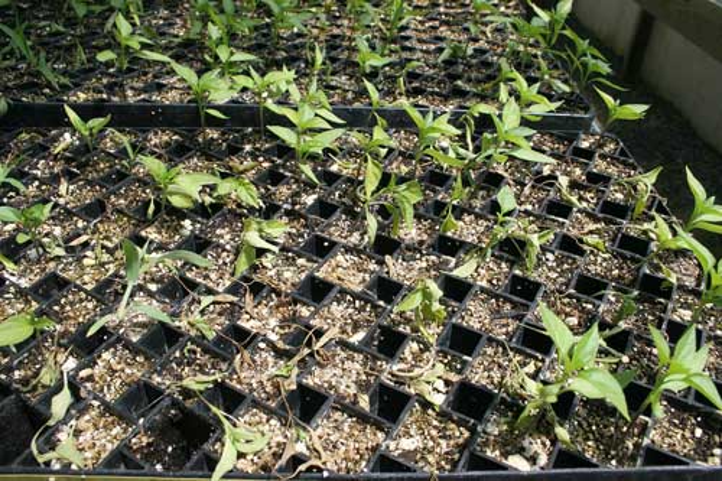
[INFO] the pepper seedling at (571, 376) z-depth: 55.9 cm
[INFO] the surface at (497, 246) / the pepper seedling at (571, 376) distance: 12.1 cm
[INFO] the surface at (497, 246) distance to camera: 65.1 cm
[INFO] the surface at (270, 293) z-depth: 60.7 cm
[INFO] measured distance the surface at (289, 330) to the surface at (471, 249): 13.9 cm
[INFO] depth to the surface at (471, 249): 64.5 cm
